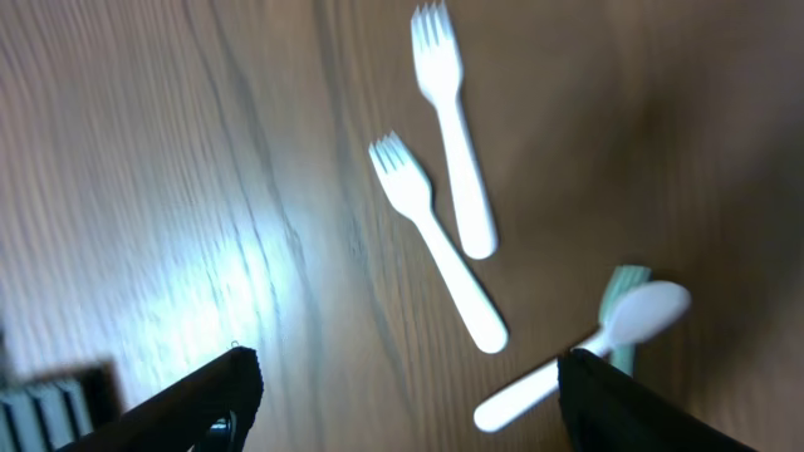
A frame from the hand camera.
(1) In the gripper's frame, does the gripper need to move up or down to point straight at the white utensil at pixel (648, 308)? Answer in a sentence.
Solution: The gripper should go down.
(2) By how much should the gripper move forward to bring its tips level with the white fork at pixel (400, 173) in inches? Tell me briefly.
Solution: Roughly 7.4 inches ahead of the tips.
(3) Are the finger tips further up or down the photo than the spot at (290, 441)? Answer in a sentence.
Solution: In the photo, the finger tips appear further up.
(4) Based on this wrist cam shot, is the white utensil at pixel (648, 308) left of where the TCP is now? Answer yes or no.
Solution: no
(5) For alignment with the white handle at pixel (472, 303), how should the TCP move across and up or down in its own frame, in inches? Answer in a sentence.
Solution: Shift 1.8 inches right and 3.8 inches down.
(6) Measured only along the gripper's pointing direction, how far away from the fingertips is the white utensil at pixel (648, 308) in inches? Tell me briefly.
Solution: 5.8 inches forward.
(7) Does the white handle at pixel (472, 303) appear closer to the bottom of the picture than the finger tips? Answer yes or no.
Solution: No.
